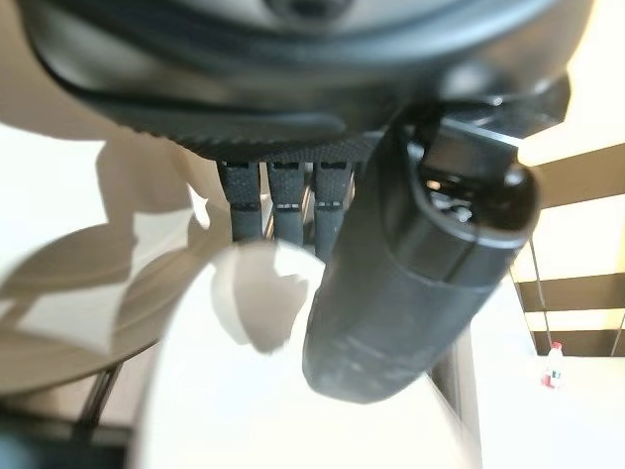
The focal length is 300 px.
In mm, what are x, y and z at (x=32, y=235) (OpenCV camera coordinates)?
(-93, 0, 104)

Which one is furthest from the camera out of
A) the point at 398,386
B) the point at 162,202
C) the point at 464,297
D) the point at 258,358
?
the point at 162,202

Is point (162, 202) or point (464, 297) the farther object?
point (162, 202)

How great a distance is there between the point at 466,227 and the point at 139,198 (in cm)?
14.2

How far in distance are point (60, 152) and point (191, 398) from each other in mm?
102

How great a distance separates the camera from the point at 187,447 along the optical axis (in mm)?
81

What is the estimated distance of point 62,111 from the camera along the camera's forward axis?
0.390ft

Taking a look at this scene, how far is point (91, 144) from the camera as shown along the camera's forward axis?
128 millimetres

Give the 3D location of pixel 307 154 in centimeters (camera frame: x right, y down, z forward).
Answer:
(-0.1, -2.2, 8.4)

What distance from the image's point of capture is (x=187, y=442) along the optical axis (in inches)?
3.21

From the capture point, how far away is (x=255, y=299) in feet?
0.337

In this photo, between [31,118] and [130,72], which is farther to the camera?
[31,118]

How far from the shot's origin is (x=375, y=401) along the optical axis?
7.6cm

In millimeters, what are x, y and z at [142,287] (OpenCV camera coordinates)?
(-71, 22, 128)

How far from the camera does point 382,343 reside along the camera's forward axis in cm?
6.0

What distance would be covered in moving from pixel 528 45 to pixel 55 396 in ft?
0.415

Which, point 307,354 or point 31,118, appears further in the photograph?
point 31,118

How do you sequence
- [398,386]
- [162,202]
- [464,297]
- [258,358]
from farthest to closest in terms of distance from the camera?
[162,202], [258,358], [398,386], [464,297]

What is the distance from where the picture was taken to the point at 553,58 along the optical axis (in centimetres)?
4.5

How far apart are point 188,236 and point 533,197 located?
148 mm

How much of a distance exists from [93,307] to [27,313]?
0.062ft

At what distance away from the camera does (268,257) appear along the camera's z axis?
4.31 inches

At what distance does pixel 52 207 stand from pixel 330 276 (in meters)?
0.108
